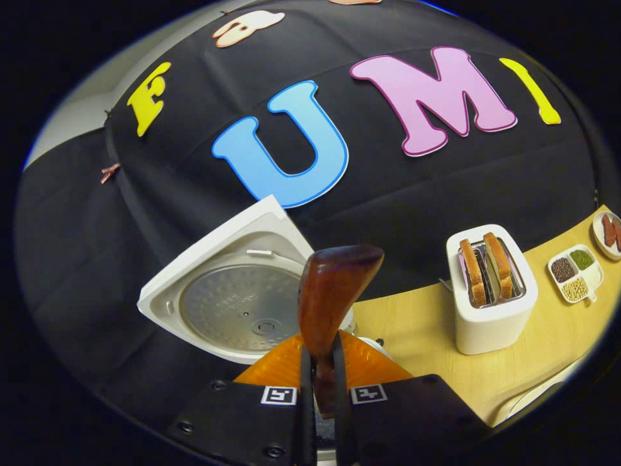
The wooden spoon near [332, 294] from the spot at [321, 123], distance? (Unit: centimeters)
around 45.3 centimeters
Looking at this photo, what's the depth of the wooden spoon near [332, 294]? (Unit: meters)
around 0.087 meters
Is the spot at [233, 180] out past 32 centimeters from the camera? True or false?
true
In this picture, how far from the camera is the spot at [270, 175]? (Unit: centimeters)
around 48.1 centimeters
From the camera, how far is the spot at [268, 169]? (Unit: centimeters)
around 47.6 centimeters
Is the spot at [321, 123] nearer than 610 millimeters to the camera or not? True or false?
true
